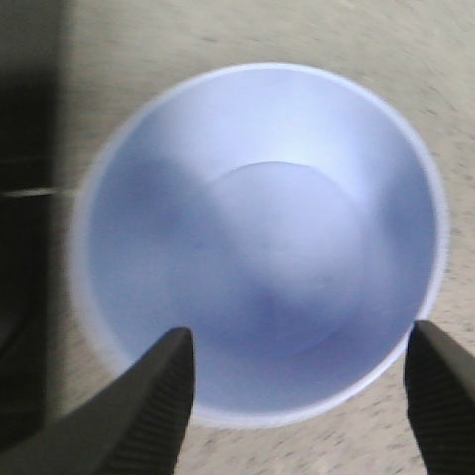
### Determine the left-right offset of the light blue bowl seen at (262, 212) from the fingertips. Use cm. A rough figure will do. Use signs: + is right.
-2

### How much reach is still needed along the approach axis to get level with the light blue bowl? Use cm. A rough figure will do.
15

